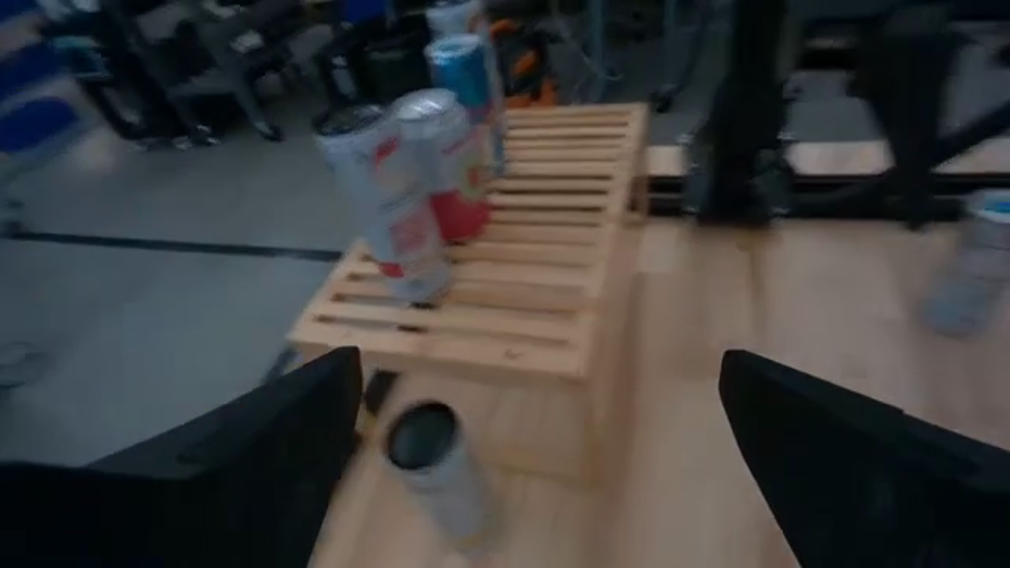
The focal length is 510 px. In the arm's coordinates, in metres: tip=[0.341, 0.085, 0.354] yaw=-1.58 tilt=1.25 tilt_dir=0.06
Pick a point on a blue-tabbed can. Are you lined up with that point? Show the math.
Blue-tabbed can: at (458, 60)
Where the gripper would land if lowered straight down: below the picture
Offset right in the picture ≈ -0.063 m
Offset up in the picture ≈ 0.401 m
Picture right, in the arm's axes = (cos(yaw), sin(yaw)) = (cos(-1.58), sin(-1.58)) = (-0.009, -1.000)
Picture up, in the arm's axes = (-sin(yaw), cos(yaw)) = (1.000, -0.009)
Move = offset right × picture right + offset up × picture up = -0.063 × (-0.009, -1.000) + 0.401 × (1.000, -0.009) = (0.402, 0.059) m
Target = tip + move = (0.341, 0.085) + (0.402, 0.059) = (0.743, 0.144) m
Distance to move = √(0.402² + 0.059²) = 0.406 m
Lined up (within 0.02 m)? 0.406 ≥ 0.02, so no
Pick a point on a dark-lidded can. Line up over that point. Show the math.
Dark-lidded can: at (430, 455)
Where the gripper would land if lowered straight down: below the picture
Offset right in the picture ≈ -0.104 m
Offset up in the picture ≈ 0.121 m
Picture right, in the arm's axes = (cos(yaw), sin(yaw)) = (cos(-1.58), sin(-1.58)) = (-0.009, -1.000)
Picture up, in the arm's axes = (-sin(yaw), cos(yaw)) = (1.000, -0.009)
Move = offset right × picture right + offset up × picture up = -0.104 × (-0.009, -1.000) + 0.121 × (1.000, -0.009) = (0.122, 0.103) m
Target = tip + move = (0.341, 0.085) + (0.122, 0.103) = (0.463, 0.188) m
Distance to move = √(0.122² + 0.103²) = 0.160 m
Already lined up (within 0.02 m)? 0.160 ≥ 0.02, so no
